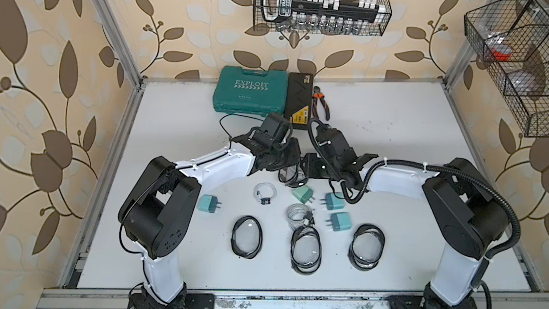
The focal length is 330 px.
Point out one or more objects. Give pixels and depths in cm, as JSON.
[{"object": "black pouch", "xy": [306, 239], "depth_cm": 86.2}, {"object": "red item in basket", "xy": [496, 55], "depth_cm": 82.7}, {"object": "green charger", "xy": [340, 221], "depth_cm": 87.5}, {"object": "orange black pliers", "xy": [317, 95], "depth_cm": 117.3}, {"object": "green plastic tool case", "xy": [237, 88], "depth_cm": 114.2}, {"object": "black pouch", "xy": [364, 251], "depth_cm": 83.4}]
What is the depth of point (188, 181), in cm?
50.1
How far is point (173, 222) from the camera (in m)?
0.478
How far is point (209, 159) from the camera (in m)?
0.574
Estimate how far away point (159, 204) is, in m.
0.520
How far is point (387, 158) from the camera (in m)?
0.640
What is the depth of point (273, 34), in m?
1.111
